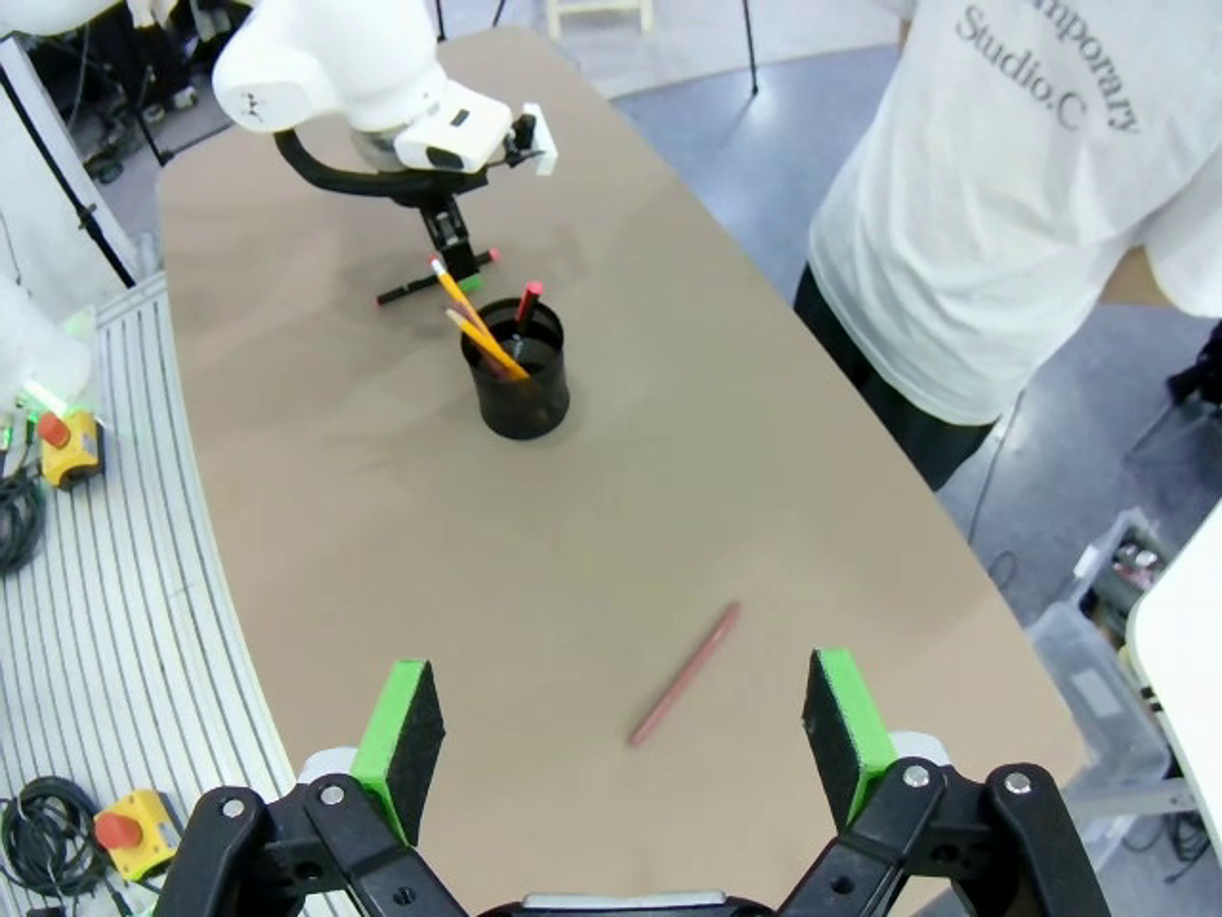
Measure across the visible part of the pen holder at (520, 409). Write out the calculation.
Actual span ~ 12.0 cm
Edges: (508, 298), (520, 437)
Span in pixels = sqrt((520 - 508)**2 + (437 - 298)**2) = 140 px
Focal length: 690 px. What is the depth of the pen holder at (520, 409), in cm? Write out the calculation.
Depth = focal length * actual span / span in pixels = 690 * 12.0 / 140 = 59.1 cm
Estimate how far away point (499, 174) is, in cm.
75.6
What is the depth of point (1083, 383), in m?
1.787
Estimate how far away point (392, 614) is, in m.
0.543
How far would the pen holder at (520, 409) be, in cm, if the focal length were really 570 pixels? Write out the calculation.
Depth = focal length * actual span / span in pixels = 570 * 12.0 / 140 = 48.9 cm
